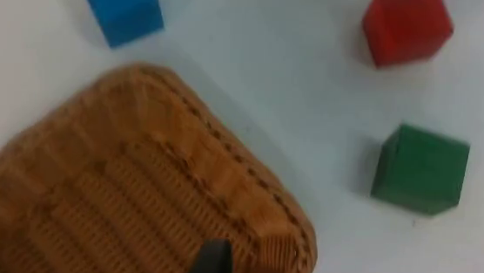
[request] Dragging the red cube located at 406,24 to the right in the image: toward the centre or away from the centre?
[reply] Away from the centre.
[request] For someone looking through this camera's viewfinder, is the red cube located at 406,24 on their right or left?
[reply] Right.
